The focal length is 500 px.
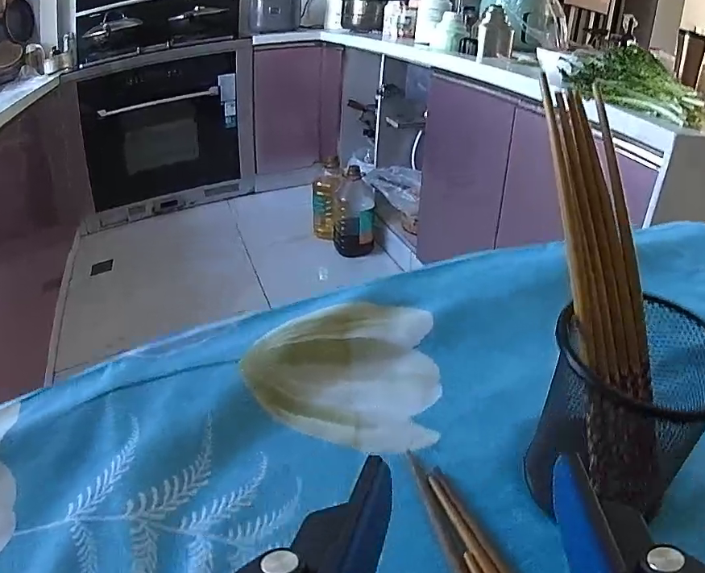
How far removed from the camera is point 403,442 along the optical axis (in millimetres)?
266

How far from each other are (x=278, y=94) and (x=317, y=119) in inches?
9.95

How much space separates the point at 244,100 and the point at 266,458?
2.212 m

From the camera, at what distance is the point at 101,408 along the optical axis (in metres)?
0.271

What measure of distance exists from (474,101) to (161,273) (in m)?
1.320

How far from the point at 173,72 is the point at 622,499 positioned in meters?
2.317

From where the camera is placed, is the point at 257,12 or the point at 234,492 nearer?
the point at 234,492

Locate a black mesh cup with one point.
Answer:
(636,409)

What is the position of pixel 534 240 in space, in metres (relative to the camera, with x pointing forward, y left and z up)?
(1.055, -0.401, 0.108)

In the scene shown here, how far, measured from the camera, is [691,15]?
10.502 ft

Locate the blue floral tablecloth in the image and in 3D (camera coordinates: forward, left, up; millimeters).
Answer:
[144,466], at (243, 119, -92)

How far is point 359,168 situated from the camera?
1.961 meters

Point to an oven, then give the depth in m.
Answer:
[160, 135], 2.137 m

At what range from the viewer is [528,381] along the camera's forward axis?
0.302 metres

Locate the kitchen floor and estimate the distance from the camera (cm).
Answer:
(209, 272), 184.8 cm

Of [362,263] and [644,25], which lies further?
[644,25]

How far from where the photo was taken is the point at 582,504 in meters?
0.085

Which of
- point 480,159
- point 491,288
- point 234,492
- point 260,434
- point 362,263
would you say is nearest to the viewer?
point 234,492

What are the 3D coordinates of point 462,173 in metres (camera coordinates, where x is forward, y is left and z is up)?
(1.306, -0.289, 0.310)

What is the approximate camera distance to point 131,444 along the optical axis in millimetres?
253

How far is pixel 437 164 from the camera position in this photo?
1.428 m
